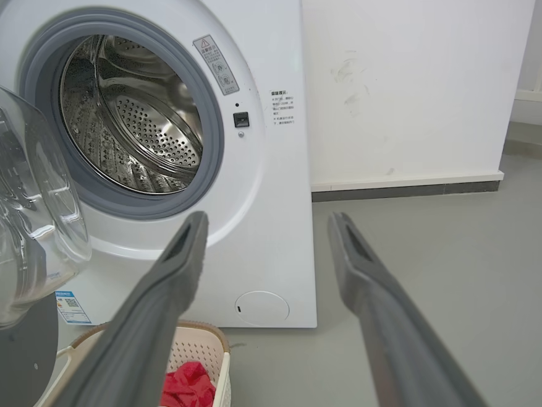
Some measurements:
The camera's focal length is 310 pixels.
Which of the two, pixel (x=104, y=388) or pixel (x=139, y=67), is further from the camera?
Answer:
pixel (x=139, y=67)
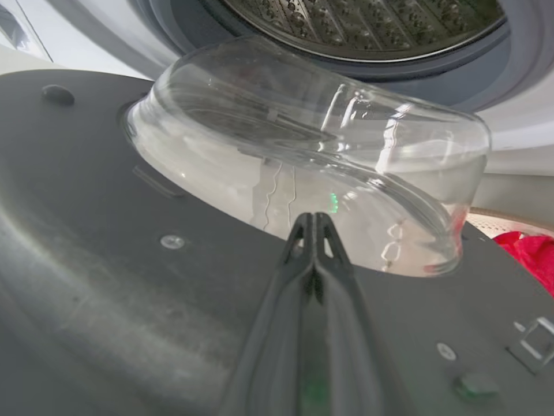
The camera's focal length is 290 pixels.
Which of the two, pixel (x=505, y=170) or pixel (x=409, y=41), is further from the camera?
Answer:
pixel (x=505, y=170)
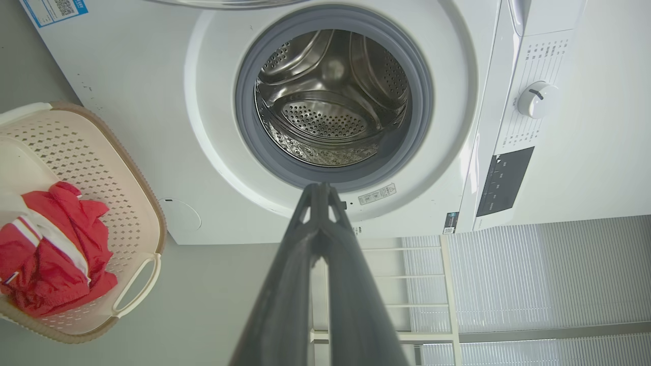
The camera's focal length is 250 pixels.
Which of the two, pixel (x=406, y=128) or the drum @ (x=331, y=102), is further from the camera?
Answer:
the drum @ (x=331, y=102)
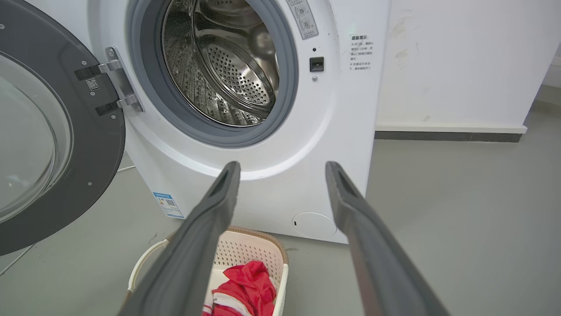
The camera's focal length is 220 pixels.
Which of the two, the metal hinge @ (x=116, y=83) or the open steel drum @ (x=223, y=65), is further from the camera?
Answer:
the open steel drum
